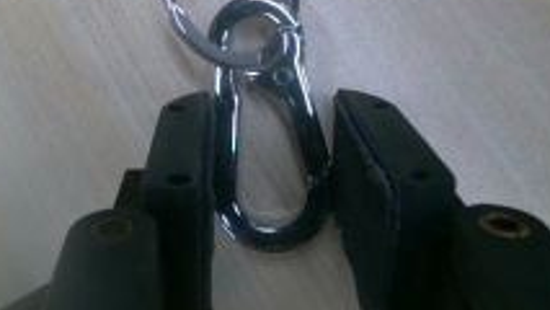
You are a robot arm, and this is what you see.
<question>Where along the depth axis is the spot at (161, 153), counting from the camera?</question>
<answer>approx. 79 mm</answer>
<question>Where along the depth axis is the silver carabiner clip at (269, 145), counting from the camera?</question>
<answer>approx. 102 mm</answer>
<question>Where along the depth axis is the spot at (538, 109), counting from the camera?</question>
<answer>approx. 116 mm</answer>
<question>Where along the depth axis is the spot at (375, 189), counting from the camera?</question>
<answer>approx. 77 mm</answer>
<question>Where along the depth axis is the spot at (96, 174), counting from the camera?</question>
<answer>approx. 112 mm</answer>
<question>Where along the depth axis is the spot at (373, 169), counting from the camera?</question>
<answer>approx. 77 mm</answer>
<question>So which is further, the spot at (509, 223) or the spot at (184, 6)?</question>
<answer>the spot at (184, 6)</answer>
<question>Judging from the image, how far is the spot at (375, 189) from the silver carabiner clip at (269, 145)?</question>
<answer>approx. 29 mm</answer>
